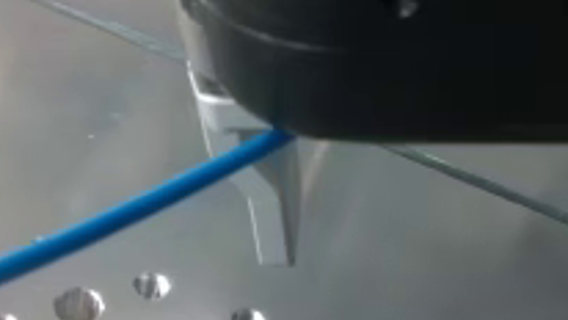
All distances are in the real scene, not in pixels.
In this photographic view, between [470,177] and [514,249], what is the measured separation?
2.4cm

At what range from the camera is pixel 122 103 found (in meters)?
0.20

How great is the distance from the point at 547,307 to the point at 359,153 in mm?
60

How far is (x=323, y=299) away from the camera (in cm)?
17.6

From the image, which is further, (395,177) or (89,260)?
(395,177)

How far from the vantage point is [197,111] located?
207mm

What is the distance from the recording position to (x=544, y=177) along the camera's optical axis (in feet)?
0.75

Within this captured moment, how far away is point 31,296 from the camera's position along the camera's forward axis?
0.520 feet

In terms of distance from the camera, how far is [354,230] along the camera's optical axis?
0.635ft

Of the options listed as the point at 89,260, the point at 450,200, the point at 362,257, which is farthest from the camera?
the point at 450,200

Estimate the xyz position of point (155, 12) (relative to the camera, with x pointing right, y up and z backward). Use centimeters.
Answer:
(-3.3, 3.9, -22.9)

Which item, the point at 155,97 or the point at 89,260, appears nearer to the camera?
the point at 89,260

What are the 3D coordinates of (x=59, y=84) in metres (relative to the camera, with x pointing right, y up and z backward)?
(-0.051, 0.017, -0.199)

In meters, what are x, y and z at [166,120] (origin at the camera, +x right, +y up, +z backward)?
(-0.027, 0.009, -0.201)

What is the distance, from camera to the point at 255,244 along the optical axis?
0.18 metres

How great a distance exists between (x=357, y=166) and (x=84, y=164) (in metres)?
0.07

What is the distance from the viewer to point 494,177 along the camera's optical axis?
0.728 ft

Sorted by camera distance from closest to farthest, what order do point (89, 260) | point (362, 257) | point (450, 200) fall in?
point (89, 260)
point (362, 257)
point (450, 200)

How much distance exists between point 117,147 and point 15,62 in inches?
1.27

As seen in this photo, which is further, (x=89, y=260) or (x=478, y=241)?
(x=478, y=241)

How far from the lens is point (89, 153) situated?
0.19m

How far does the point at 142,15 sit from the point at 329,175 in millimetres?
66

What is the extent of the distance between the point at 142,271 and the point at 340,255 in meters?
0.04
